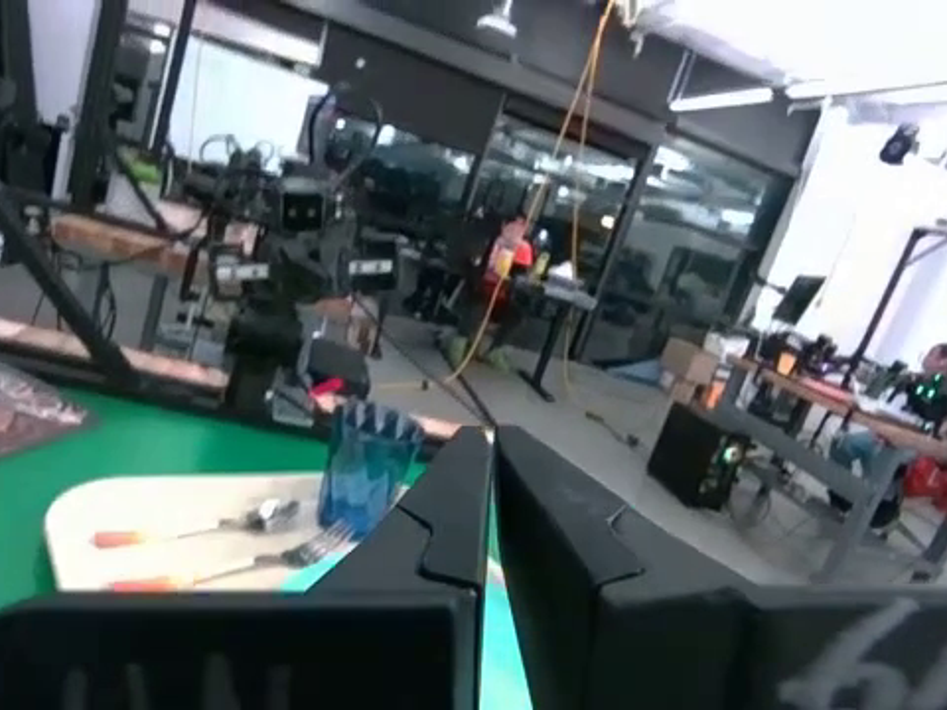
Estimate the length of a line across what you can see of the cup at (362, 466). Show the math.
Real size ≈ 11.7 cm
Edges: (341, 519), (386, 407)
Size in pixels = √((386 - 341)² + (519 - 407)²) = 121 px
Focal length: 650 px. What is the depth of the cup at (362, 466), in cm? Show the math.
Distance = focal length · real size / size in pixels = 650 · 11.7 / 121 = 62.9 cm
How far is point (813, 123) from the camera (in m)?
5.125
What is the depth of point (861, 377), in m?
3.461
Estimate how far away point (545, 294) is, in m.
4.673
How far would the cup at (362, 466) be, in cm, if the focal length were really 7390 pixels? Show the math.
Distance = focal length · real size / size in pixels = 7390 · 11.7 / 121 = 714.6 cm
